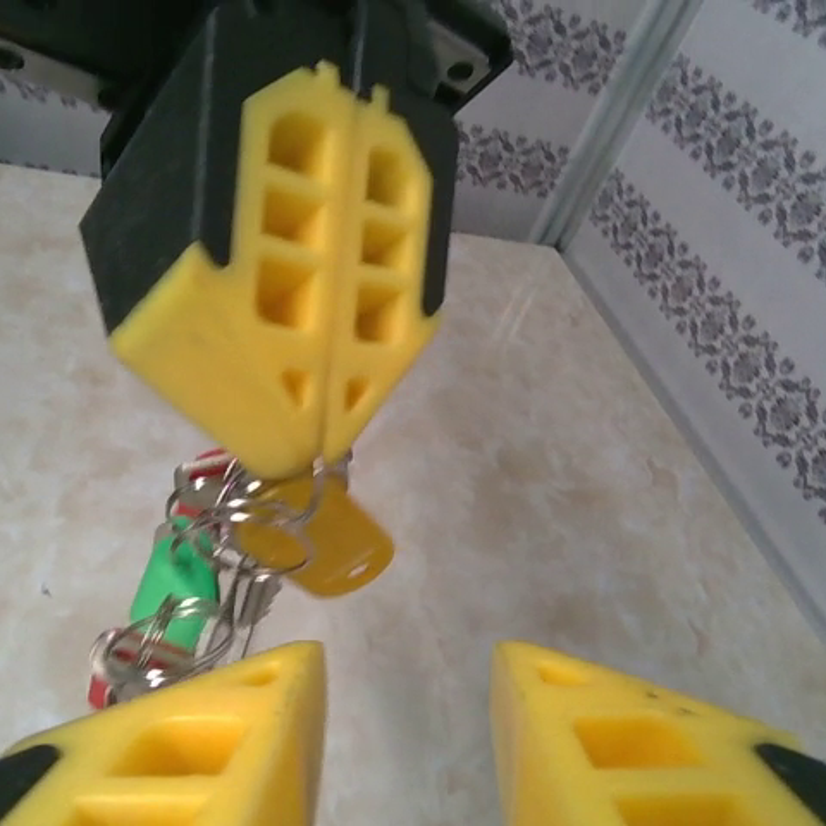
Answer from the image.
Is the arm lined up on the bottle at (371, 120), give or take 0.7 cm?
I don't see the bottle anywhere in the frame.

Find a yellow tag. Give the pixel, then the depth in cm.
(332, 544), 14 cm

